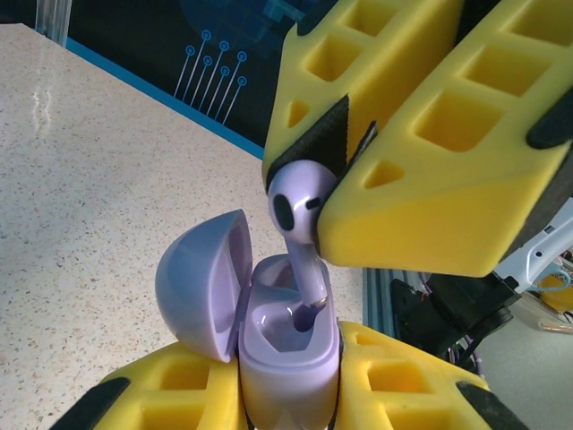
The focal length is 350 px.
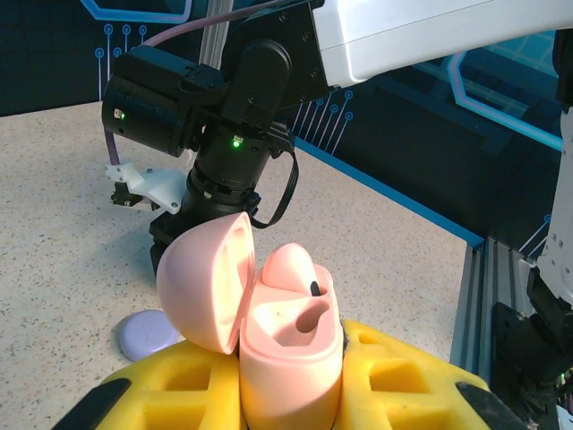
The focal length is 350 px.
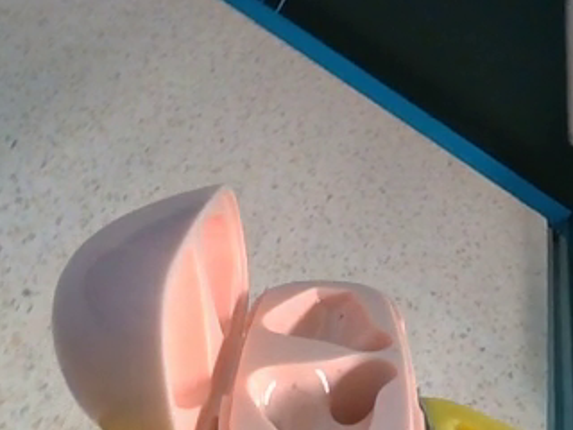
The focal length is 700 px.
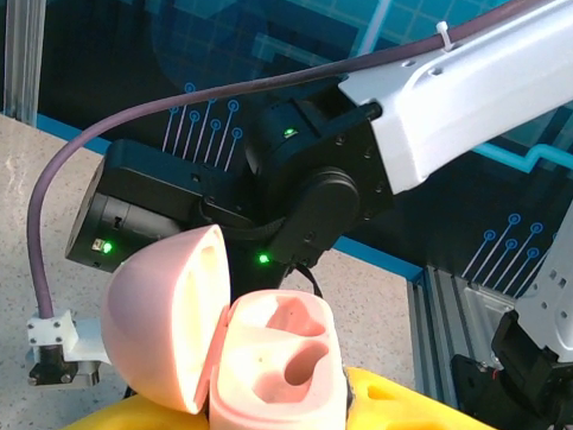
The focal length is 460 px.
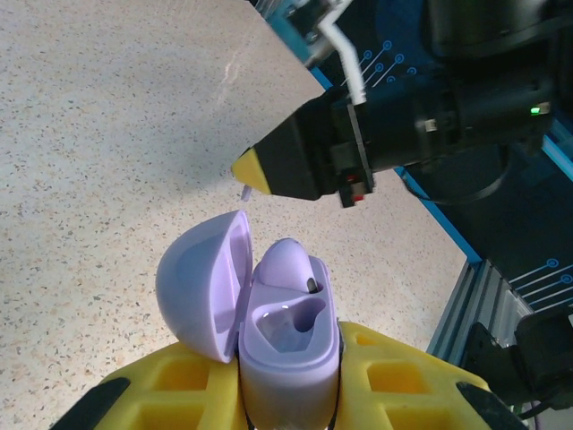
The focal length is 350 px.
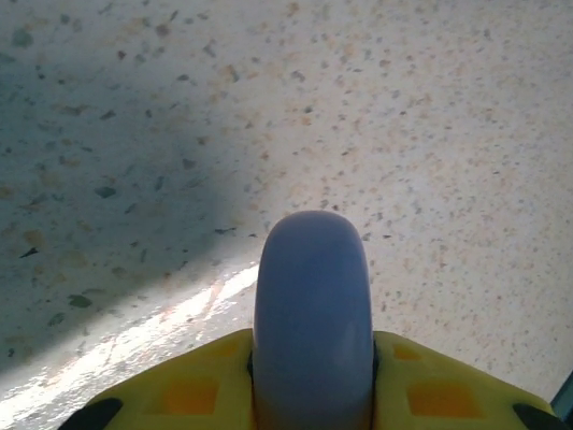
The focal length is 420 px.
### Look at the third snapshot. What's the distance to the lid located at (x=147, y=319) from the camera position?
Along the camera's viewing axis, the lid located at (x=147, y=319) is 6.2 cm out.

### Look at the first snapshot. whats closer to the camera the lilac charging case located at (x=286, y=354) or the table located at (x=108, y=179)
Of the lilac charging case located at (x=286, y=354) and the table located at (x=108, y=179), the camera is closer to the lilac charging case.

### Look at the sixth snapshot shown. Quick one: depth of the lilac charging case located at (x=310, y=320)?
The z-distance from the camera to the lilac charging case located at (x=310, y=320) is 6.4 cm.

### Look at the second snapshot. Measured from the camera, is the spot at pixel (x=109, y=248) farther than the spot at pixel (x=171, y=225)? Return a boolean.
true

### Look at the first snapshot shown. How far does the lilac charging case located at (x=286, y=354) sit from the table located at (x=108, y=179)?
The distance from the table located at (x=108, y=179) to the lilac charging case located at (x=286, y=354) is 42.2 cm.

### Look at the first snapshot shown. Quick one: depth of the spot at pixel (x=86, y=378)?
The distance from the camera to the spot at pixel (x=86, y=378) is 25.4 cm.

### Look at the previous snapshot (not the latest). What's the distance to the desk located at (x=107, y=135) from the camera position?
The picture puts the desk located at (x=107, y=135) at a depth of 34.8 cm.

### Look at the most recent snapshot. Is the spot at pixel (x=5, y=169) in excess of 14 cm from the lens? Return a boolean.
false

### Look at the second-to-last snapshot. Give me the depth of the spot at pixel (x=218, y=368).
From where the picture was taken, the spot at pixel (x=218, y=368) is about 6.6 cm away.

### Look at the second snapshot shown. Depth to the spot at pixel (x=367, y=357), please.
The depth of the spot at pixel (x=367, y=357) is 6.8 cm.

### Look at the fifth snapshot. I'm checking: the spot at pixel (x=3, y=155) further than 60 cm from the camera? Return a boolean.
false

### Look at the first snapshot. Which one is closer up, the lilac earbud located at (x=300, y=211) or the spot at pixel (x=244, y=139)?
The nearer to the camera, of the lilac earbud located at (x=300, y=211) and the spot at pixel (x=244, y=139), is the lilac earbud located at (x=300, y=211).

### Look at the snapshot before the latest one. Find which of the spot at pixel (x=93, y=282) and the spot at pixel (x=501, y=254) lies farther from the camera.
Between the spot at pixel (x=93, y=282) and the spot at pixel (x=501, y=254), the one lying at greater depth is the spot at pixel (x=501, y=254).

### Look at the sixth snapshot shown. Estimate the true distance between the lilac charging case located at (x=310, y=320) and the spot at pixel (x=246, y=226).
The estimated distance from the spot at pixel (x=246, y=226) to the lilac charging case located at (x=310, y=320) is 6.4 cm.

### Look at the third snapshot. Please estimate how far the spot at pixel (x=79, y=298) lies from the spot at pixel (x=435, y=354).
The 3D distance between the spot at pixel (x=79, y=298) and the spot at pixel (x=435, y=354) comes to 39.0 cm.

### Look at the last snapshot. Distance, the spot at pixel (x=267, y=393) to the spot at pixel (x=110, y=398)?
The spot at pixel (x=267, y=393) and the spot at pixel (x=110, y=398) sit about 2.3 cm from each other.

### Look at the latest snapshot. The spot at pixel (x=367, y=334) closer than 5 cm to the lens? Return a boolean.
false

